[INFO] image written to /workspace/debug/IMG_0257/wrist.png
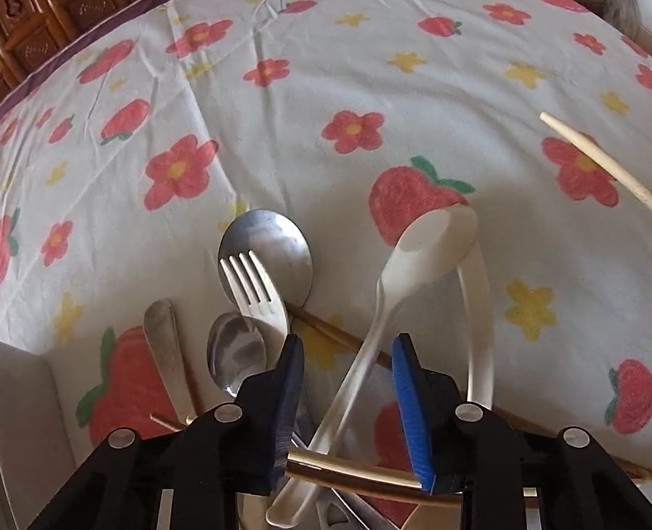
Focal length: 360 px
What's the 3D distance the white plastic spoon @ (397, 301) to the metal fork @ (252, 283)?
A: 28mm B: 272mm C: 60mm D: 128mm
C
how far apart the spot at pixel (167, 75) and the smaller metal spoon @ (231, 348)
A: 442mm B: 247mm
B
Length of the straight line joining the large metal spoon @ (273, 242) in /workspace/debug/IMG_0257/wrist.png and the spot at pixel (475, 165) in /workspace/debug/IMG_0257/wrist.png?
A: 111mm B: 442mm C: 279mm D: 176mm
A
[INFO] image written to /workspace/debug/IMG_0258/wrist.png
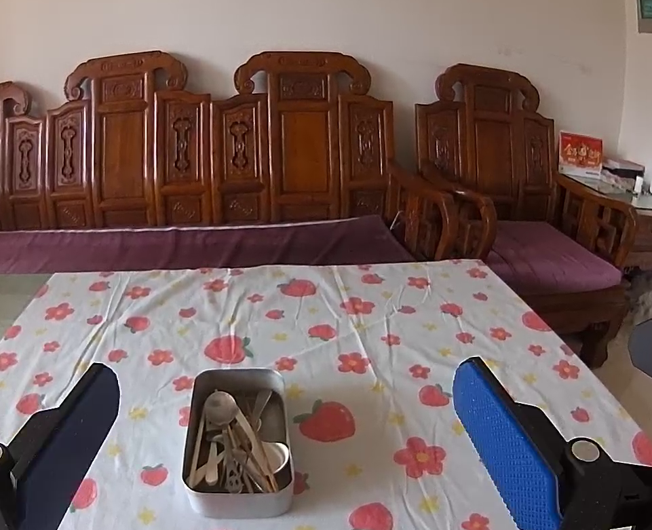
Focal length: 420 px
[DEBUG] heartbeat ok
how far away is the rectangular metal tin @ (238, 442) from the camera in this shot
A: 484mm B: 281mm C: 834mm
A
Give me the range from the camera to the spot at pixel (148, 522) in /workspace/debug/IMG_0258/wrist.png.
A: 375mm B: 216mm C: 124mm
A
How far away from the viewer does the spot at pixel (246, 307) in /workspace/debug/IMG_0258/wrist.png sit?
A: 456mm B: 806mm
B
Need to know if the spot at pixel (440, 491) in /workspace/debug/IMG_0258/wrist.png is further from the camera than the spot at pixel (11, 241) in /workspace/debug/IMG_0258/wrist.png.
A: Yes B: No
B
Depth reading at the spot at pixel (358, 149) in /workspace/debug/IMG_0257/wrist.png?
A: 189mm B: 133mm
A
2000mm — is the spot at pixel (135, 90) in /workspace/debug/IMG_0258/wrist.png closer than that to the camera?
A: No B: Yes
B
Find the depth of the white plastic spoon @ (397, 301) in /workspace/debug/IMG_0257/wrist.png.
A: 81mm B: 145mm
B
